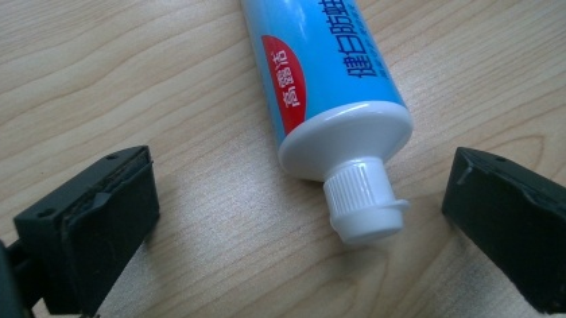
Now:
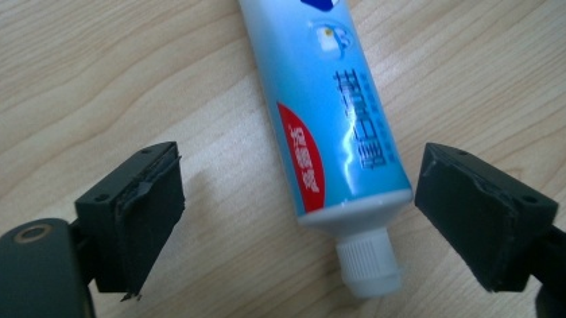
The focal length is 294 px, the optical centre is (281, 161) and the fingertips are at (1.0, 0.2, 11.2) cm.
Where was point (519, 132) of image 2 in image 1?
[535, 99]
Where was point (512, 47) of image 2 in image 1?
[516, 23]
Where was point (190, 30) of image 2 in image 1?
[188, 4]
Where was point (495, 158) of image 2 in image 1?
[510, 124]
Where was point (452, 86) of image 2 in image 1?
[453, 56]
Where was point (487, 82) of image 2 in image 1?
[492, 53]
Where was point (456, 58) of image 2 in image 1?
[455, 31]
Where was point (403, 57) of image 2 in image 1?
[400, 29]
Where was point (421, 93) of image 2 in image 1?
[420, 61]
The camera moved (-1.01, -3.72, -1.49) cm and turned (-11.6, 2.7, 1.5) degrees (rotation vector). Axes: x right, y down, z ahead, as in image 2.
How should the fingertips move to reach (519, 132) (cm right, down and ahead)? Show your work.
Match in image 1: (535, 99)
Lens distortion: small
Corrected for the turn = (535, 99) rotated by (11.6, -2.7, -1.5) degrees = (525, 30)
Disparity in y = 30 − 132 = -102 px
Pixels from centre = 30 − 161 = -131 px
Depth = (focal length × move down − pixels from centre × move ahead) / disparity = (294 × (-3.72) − (-131) × (-1.49)) / (-102) = (-1093.68 − 195.19) / (-102) = -1288.87 / (-102) = 12.6 cm
Right of the camera = (x − centre x) × depth / focal length = (519 − 281) × 12.6 / 294 = 10.2 cm
Down from the camera = (y − centre y) × depth / focal length = (132 − 161) × 12.6 / 294 = -1.2 cm
Offset = (right, down, depth) − fingertips = (10.2, -1.2, 12.6) − (1.0, 0.2, 11.2) = (9.2, -1.4, 1.4) cm
Between the fingers? no
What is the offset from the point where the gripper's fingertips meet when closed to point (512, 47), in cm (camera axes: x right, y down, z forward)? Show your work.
Match in image 1: (516, 23)
Lens distortion: small
Corrected for the turn = (516, 23) rotated by (11.6, -2.7, -1.5) degrees = (517, -58)
Disparity in y = -58 − 47 = -105 px
Pixels from centre = -58 − 161 = -219 px
Depth = (focal length × move down − pixels from centre × move ahead) / disparity = (294 × (-3.72) − (-219) × (-1.49)) / (-105) = (-1093.68 − 326.31) / (-105) = -1419.99 / (-105) = 13.5 cm
Right of the camera = (x − centre x) × depth / focal length = (512 − 281) × 13.5 / 294 = 10.6 cm
Down from the camera = (y − centre y) × depth / focal length = (47 − 161) × 13.5 / 294 = -5.2 cm
Offset = (right, down, depth) − fingertips = (10.6, -5.2, 13.5) − (1.0, 0.2, 11.2) = (9.6, -5.4, 2.3) cm
Between the fingers? no
